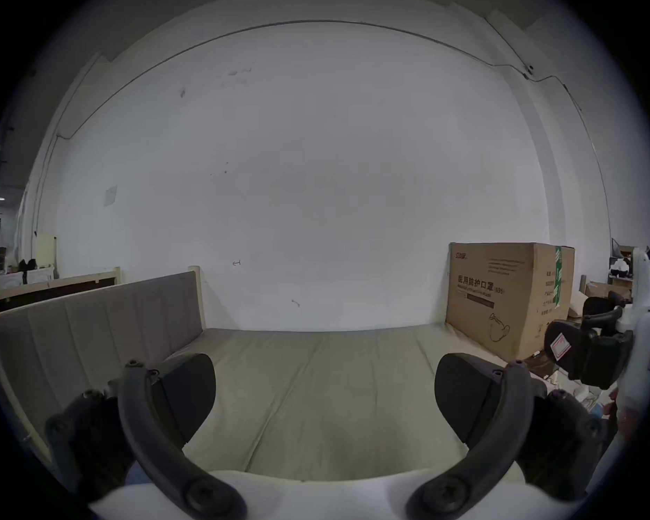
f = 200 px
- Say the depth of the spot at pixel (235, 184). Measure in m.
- 1.018 meters
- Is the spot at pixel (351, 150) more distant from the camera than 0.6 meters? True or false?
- true
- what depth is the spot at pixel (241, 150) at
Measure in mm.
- 1004 millimeters
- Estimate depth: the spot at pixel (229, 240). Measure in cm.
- 103.6 centimeters
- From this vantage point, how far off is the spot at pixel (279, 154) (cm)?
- 101.1 centimeters
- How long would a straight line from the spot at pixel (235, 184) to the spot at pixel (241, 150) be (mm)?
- 220 millimeters
